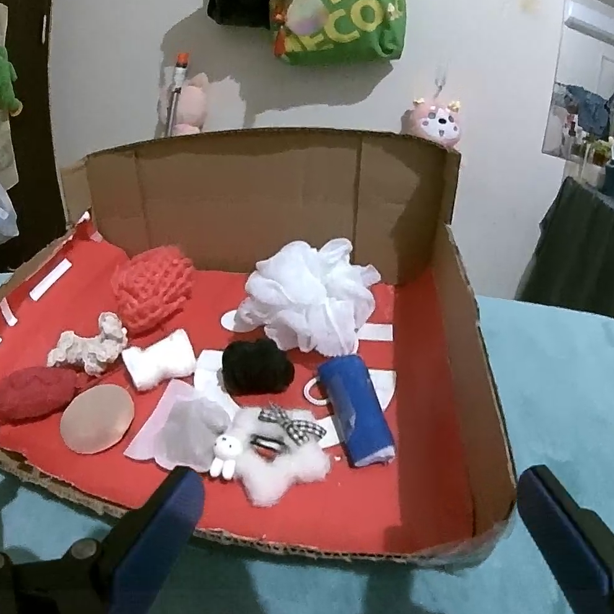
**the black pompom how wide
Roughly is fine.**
To fit around the black pompom, the fingers should spread 4 cm.

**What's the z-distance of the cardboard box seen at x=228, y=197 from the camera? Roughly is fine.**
From the viewpoint of this photo, the cardboard box seen at x=228, y=197 is 30 cm away.

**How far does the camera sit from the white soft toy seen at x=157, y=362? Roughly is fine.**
The depth at the white soft toy seen at x=157, y=362 is 22 cm.

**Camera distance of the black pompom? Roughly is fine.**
The black pompom has a depth from the camera of 22 cm.

